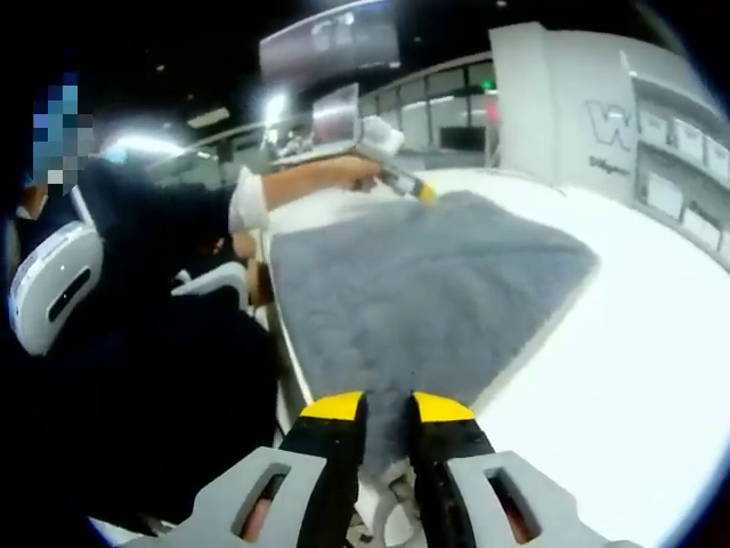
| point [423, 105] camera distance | 3674 millimeters |
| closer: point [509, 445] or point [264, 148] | Point [509, 445] |
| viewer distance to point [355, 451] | 69 millimeters |
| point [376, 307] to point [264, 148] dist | 5409 millimeters |
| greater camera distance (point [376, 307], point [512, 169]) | Point [512, 169] |
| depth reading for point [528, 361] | 132 millimeters |
